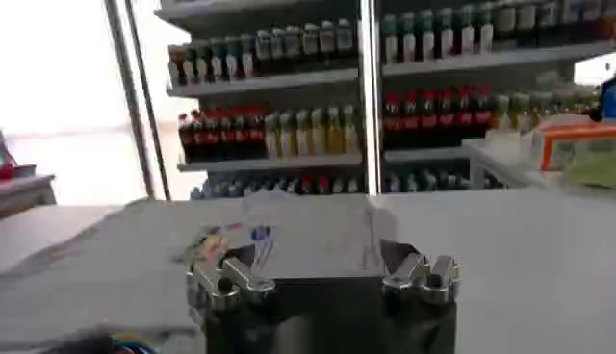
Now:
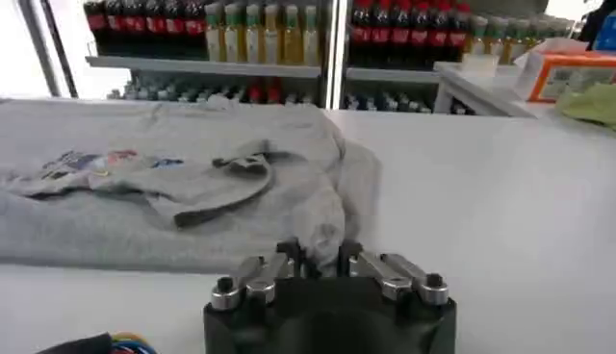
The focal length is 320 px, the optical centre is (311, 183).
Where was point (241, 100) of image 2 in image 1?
[295, 187]
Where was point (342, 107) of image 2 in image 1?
[383, 187]
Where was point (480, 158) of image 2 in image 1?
[474, 227]
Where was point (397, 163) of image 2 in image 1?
[402, 235]
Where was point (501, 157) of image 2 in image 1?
[493, 225]
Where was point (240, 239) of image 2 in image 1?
hidden
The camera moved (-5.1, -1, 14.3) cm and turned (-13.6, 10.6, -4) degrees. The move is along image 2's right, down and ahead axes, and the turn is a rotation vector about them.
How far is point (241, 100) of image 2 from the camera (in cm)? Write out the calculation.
In image 1: (295, 187)
Lens distortion: small
Without the rotation = (295, 187) rotated by (13.6, -10.6, 4) degrees = (235, 105)
Disparity in x = 235 - 241 = -6 px, too small to triangulate
Depth ≈ 126.9 cm
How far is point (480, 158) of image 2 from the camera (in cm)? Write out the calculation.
In image 1: (474, 227)
Lens distortion: small
Without the rotation = (474, 227) rotated by (13.6, -10.6, 4) degrees = (404, 159)
Disparity in x = 404 - 480 = -76 px
Pixels from centre = 404 - 311 = 93 px
Depth = (focal length * move right - pixels from centre * move ahead) / disparity = (320 * (-5.1) - 93 * 14.3) / (-76) = (-1632 - 1329.9) / (-76) = -2961.9 / (-76) = 39.0 cm
